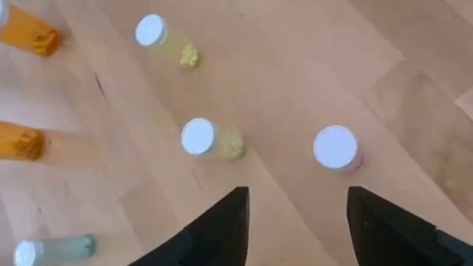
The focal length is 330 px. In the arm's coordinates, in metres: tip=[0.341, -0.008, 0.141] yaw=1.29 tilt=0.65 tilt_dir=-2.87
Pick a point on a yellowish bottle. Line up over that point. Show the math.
Yellowish bottle: at (157, 37)
Spot straight below the gripper: (356, 202)
Error right in the picture ≈ -0.138 m
Error up in the picture ≈ 0.128 m
Picture right, in the arm's axes = (cos(yaw), sin(yaw)) = (cos(1.29), sin(1.29)) = (0.277, 0.961)
Picture up, in the arm's axes = (-sin(yaw), cos(yaw)) = (-0.961, 0.277)
Move = error right * picture right + error up * picture up = -0.138 * (0.277, 0.961) + 0.128 * (-0.961, 0.277) = (-0.161, -0.097) m
Target = tip + move = (0.341, -0.008) + (-0.161, -0.097) = (0.180, -0.105) m
Length of the move = sqrt((-0.161)^2 + (-0.097)^2) = 0.188 m
Lined up before the move (within 0.02 m)? 0.188 >= 0.02, so no
